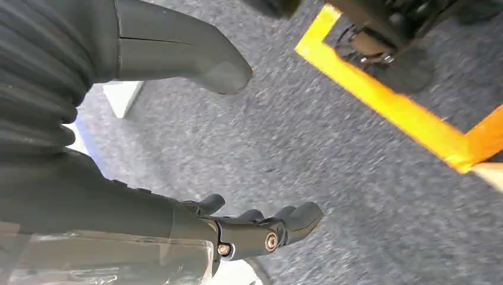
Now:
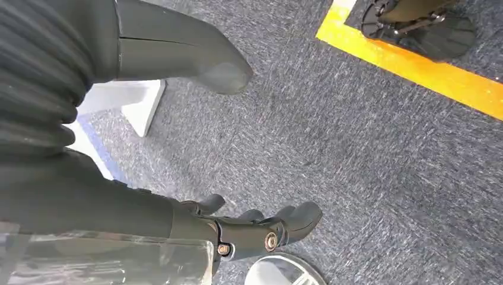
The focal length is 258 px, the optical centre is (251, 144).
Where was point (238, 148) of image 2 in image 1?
[208, 145]
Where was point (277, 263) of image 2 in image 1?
hidden
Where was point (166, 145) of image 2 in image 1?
[143, 131]
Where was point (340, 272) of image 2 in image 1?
[284, 277]
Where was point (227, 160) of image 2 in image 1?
[197, 154]
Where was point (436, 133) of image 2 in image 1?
[385, 160]
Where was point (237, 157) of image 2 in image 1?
[207, 153]
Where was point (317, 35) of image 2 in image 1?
[296, 48]
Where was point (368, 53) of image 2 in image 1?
[338, 74]
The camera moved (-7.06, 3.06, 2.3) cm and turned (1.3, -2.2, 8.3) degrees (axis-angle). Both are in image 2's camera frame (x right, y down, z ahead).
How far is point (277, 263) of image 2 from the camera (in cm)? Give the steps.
Same point in image 1: hidden, so can't triangulate
Estimated depth ≈ 84.9 cm
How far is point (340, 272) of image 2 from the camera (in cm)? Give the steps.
Same point in image 1: (284, 277)
Lens distortion: small
Without the rotation = (284, 277) rotated by (-1.3, 2.2, -8.3) degrees = (314, 278)
Shift in x = 314 − 340 = -26 px
Pixels from centre = 314 − 251 = 63 px
Depth = (focal length × move right − pixels from centre × move ahead) / shift = (258 × (-7.06) − 63 × 2.3) / (-26) = (-1821.48 − 144.9) / (-26) = -1966.38 / (-26) = 75.6 cm
